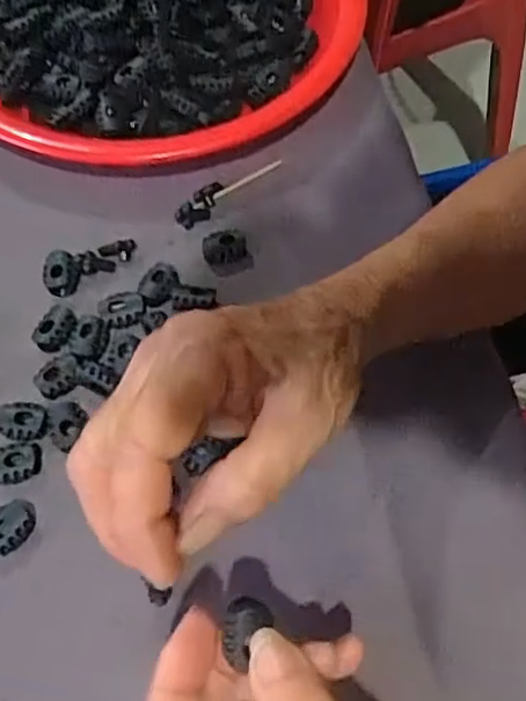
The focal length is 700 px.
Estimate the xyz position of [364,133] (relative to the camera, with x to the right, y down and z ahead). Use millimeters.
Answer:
(56, -119, 387)

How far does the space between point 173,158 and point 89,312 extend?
0.301 feet

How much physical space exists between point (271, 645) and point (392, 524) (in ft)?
0.330

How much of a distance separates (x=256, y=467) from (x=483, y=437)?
0.145 metres

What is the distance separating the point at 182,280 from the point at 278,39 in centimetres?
16.2

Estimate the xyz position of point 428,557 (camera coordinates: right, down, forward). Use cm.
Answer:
(7.1, 8.9, 29.5)

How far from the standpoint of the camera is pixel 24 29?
0.396 m

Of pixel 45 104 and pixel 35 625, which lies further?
pixel 45 104

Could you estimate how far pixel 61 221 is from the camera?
372 millimetres

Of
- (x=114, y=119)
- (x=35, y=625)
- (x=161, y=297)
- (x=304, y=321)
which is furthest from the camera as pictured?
(x=114, y=119)

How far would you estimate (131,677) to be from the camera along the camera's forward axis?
265mm

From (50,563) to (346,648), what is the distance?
0.419ft

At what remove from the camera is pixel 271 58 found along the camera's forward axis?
396 millimetres

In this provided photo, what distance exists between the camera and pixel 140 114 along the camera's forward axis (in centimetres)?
37.9

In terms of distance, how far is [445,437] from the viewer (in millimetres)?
314

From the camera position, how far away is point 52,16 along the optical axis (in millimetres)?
396

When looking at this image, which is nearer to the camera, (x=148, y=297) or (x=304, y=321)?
(x=304, y=321)

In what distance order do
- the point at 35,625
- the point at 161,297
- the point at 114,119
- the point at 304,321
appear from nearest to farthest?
the point at 304,321 < the point at 35,625 < the point at 161,297 < the point at 114,119

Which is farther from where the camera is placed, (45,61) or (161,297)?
(45,61)

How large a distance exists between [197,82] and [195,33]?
0.039 meters

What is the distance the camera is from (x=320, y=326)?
0.243 m

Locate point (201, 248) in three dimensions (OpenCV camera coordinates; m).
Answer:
(-0.032, -0.052, 0.361)

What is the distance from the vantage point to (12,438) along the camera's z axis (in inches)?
12.08
